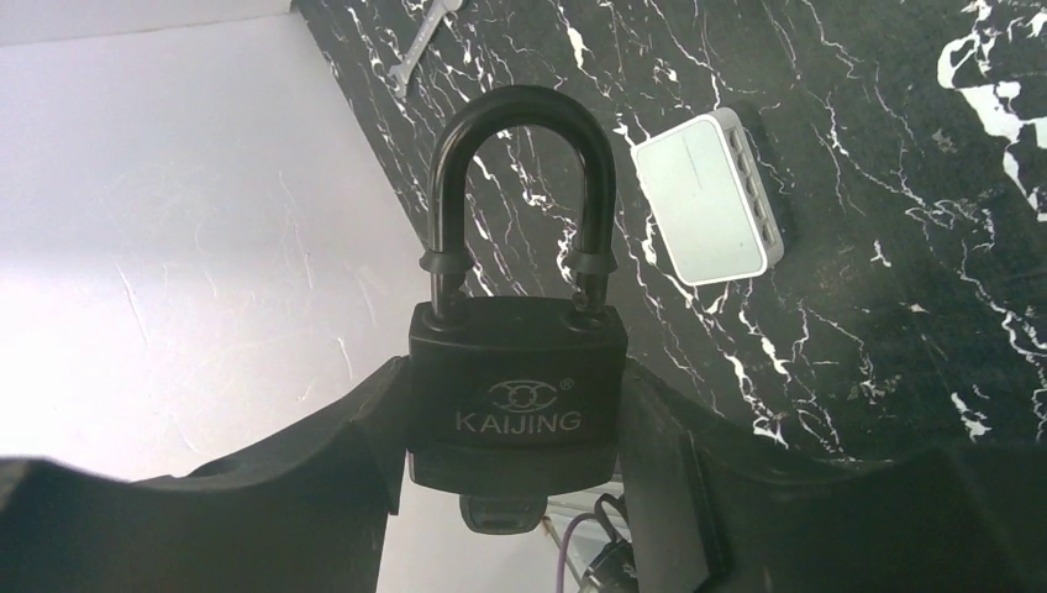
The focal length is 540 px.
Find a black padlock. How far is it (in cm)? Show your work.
Position in the image: (517, 357)
Opposite edges: (516, 498), (521, 87)
Size in pixels = sqrt((521 - 516)^2 + (498 - 87)^2) = 411 px
Real size: about 10.0 cm
Depth = focal length * real size / size in pixels = 540 * 10.0 / 411 = 13.1 cm
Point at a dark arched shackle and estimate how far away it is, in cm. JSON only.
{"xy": [514, 105], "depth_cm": 11.0}
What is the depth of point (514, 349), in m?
0.124
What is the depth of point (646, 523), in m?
0.108
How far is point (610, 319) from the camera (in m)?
0.133
